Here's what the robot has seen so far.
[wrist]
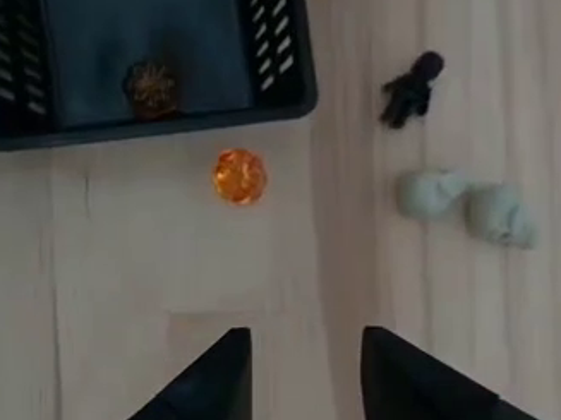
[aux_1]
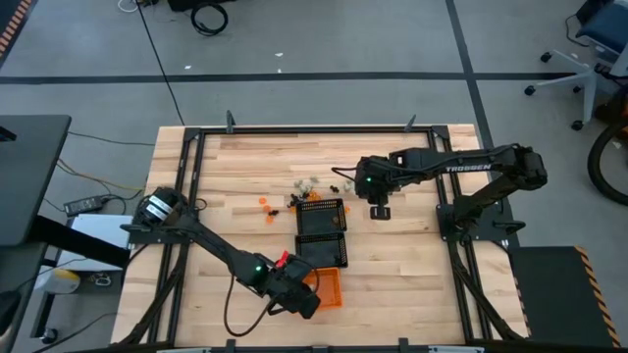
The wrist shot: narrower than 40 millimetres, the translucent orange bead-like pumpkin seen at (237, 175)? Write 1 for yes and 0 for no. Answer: 1
